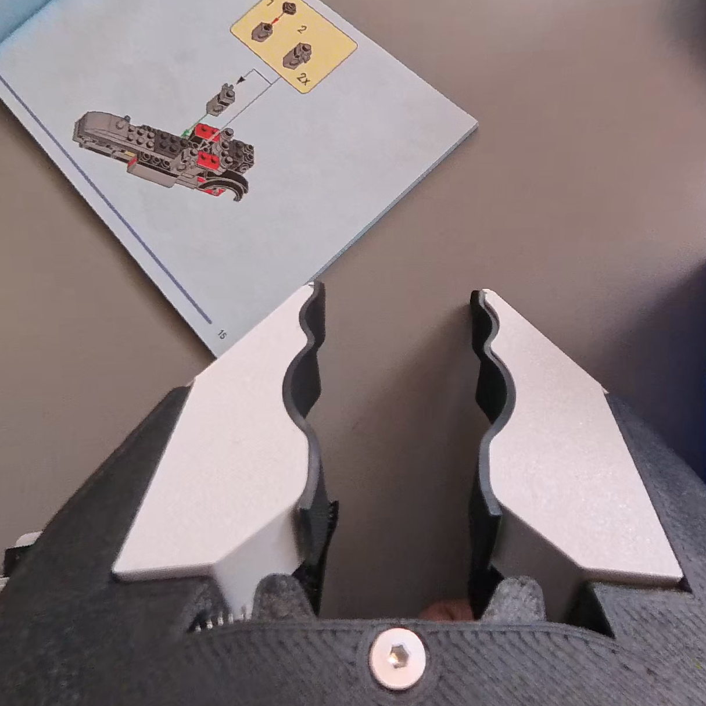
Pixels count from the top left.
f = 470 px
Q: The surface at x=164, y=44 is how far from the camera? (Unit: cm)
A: 20.7 cm from the camera.
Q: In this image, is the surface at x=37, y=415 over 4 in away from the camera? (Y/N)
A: Y
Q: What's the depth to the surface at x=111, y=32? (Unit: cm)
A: The surface at x=111, y=32 sits about 21.5 cm away.
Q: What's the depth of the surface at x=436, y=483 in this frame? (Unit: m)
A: It's roughly 0.142 m from the lens.
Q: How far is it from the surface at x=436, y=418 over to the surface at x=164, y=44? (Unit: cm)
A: Close to 19.6 cm.
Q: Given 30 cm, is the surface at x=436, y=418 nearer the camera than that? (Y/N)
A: Y
